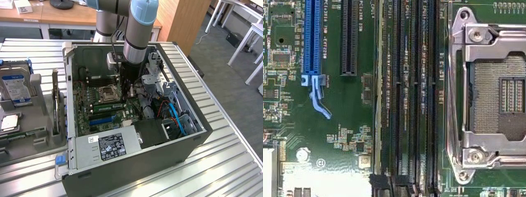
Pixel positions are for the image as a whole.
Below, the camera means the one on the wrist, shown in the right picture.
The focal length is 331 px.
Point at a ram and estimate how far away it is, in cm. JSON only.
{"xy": [381, 60], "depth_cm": 18.9}
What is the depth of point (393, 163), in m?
0.189
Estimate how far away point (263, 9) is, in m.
0.192
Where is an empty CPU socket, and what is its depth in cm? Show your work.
Position in the image: (514, 88)
Edge pixels: (513, 168), (516, 24)
Size in the image = sqrt((516 - 513)**2 + (168 - 24)**2) = 144 px
Real size ~ 8.3 cm
Distance = focal length * real size / size in the image = 331 * 8.3 / 144 = 19.1 cm
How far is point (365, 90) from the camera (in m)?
0.192
